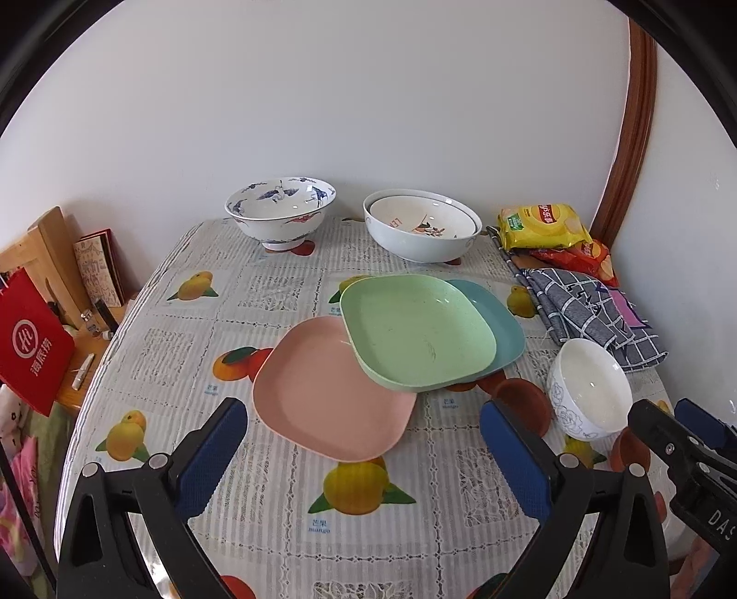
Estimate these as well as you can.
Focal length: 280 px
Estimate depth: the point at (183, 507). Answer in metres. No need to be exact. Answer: 0.05 m
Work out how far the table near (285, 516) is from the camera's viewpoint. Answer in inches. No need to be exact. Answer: 7 in
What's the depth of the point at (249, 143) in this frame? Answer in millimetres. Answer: 427 mm
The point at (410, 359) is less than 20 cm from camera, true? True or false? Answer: false
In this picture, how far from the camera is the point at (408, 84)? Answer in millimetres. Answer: 364 mm
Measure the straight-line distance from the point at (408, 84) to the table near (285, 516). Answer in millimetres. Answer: 616 mm
